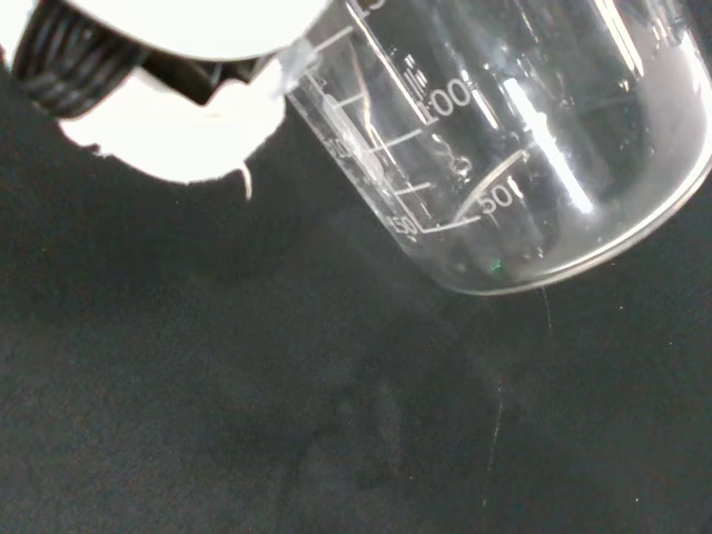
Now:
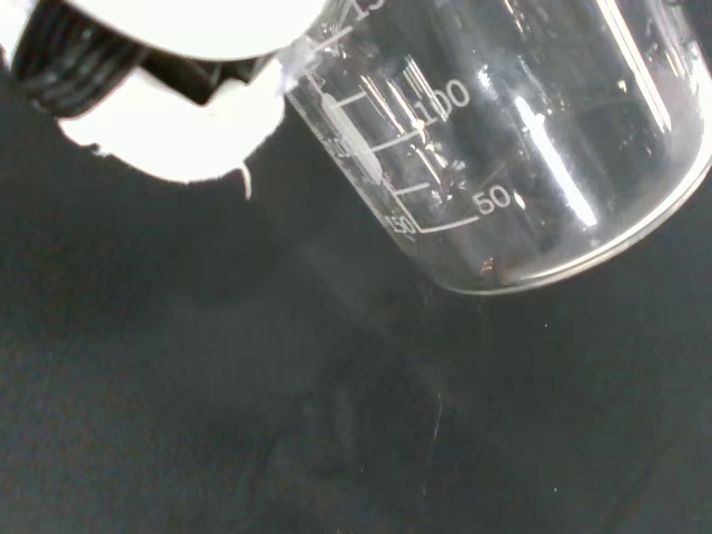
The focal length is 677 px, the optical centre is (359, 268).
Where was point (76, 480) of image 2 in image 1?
[77, 489]
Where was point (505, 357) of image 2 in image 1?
[574, 344]
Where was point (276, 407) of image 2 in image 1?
[308, 404]
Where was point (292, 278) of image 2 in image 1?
[319, 253]
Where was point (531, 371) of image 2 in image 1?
[605, 360]
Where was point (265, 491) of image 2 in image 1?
[299, 501]
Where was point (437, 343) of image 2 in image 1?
[493, 328]
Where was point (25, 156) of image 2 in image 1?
[5, 113]
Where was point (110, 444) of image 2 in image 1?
[116, 447]
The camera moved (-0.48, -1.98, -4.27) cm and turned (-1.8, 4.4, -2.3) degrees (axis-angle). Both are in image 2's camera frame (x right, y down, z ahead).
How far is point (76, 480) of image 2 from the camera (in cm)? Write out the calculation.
Match in image 1: (77, 489)
Lens distortion: small
Without the rotation = (77, 489) rotated by (1.8, -4.4, 2.3) degrees = (8, 460)
Shift in x = 8 − 76 = -68 px
Pixels from centre = 8 − 359 = -351 px
Depth = (focal length × move right − pixels from centre × move ahead) ÷ shift = (677 × (-0.48) − (-351) × (-4.27)) ÷ (-68) = (-324.96 − 1498.77) ÷ (-68) = -1823.73 ÷ (-68) = 26.8 cm
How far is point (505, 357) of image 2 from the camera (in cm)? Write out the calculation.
Match in image 1: (574, 344)
Lens distortion: small
Without the rotation = (574, 344) rotated by (1.8, -4.4, 2.3) degrees = (515, 328)
Shift in y = 328 − 357 = -29 px
Pixels from centre = 328 − 268 = 60 px
Depth = (focal length × move down − pixels from centre × move ahead) ÷ shift = (677 × (-1.98) − 60 × (-4.27)) ÷ (-29) = (-1340.46 − (-256.2)) ÷ (-29) = -1084.26 ÷ (-29) = 37.4 cm
